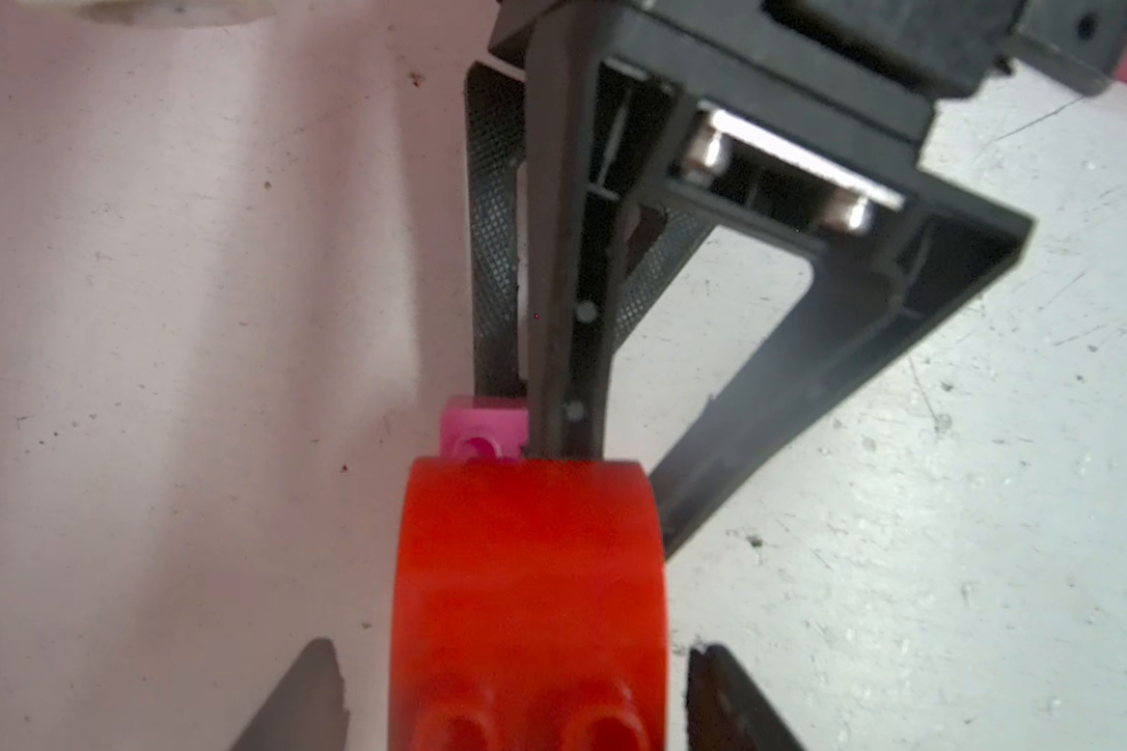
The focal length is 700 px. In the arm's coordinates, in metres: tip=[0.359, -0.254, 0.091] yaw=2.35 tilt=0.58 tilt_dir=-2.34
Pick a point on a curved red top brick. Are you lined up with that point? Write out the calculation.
Curved red top brick: pixel (527, 647)
Spot straight below the gripper: (507, 684)
Gap right in the image ~ 0.003 m
Gap up in the image ~ 0.013 m
Image right, in the arm's axes = (cos(yaw), sin(yaw)) = (cos(2.35), sin(2.35)) = (-0.703, 0.711)
Image up, in the arm's axes = (-sin(yaw), cos(yaw)) = (-0.711, -0.703)
Move = gap right * image right + gap up * image up = 0.003 * (-0.703, 0.711) + 0.013 * (-0.711, -0.703) = (-0.011, -0.007) m
Target = tip + move = (0.359, -0.254) + (-0.011, -0.007) = (0.348, -0.261) m
Distance to move = sqrt((-0.011)**2 + (-0.007)**2) = 0.013 m
Lined up (within 0.02 m)? 0.013 < 0.02, so yes
